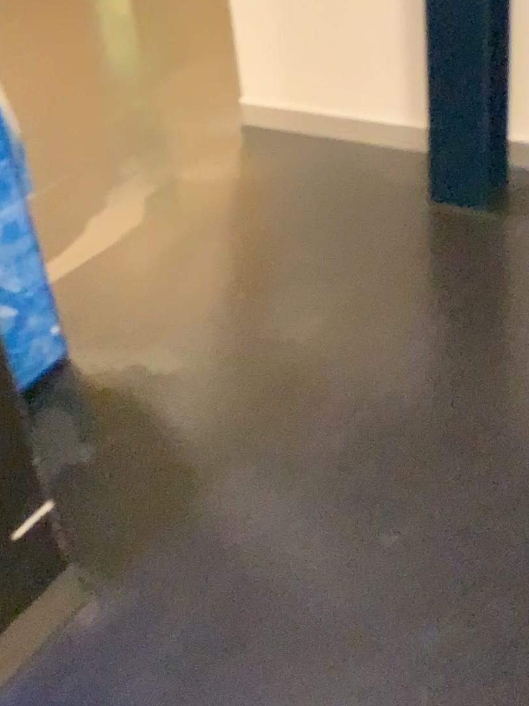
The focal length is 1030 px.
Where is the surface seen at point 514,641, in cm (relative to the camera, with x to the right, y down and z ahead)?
(38, 44, 163)

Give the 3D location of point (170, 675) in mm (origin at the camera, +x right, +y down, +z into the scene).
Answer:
(-149, 503, 1648)

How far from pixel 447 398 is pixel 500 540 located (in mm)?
388

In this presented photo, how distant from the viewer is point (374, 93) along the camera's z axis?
10.1 ft

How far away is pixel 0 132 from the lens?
6.80 ft

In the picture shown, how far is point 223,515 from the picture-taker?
1.92 m

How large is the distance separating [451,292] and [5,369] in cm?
114

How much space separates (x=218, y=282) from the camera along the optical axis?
8.42 feet

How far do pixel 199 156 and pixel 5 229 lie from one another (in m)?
1.19

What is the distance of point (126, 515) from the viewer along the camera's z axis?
1.95 meters

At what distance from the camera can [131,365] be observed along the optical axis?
2333mm

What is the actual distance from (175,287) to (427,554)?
1.05 metres

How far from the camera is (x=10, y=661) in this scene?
1.68 metres

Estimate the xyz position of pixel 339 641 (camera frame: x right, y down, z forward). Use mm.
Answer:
(118, 452, 1668)

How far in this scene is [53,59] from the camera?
4.16 m

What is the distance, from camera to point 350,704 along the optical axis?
1.58 m

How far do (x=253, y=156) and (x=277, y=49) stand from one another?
13.9 inches
